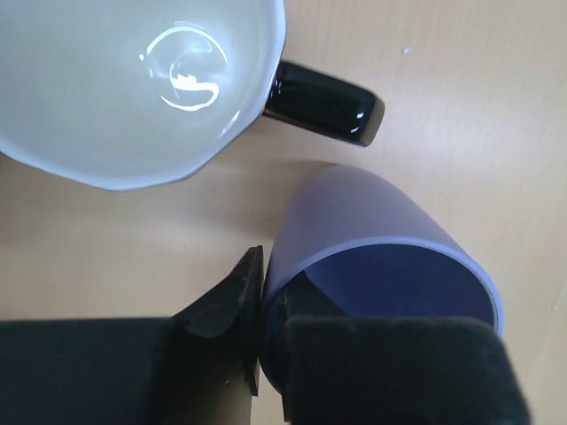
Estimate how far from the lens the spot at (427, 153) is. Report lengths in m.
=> 0.199 m
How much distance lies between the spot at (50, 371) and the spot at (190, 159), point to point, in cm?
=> 5.9 cm
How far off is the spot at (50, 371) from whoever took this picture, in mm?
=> 31 mm
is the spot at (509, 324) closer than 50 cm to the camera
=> Yep
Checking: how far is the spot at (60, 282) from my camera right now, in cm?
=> 20.4 cm
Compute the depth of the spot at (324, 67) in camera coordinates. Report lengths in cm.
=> 18.3 cm
